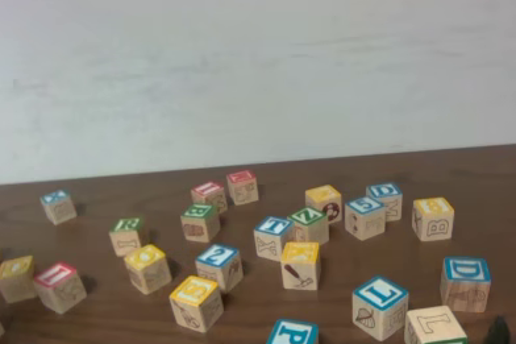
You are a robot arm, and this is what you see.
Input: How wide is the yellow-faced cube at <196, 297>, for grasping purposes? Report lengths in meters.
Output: 0.047
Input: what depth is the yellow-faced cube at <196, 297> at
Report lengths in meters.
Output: 0.336
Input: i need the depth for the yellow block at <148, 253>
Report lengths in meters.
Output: 0.396
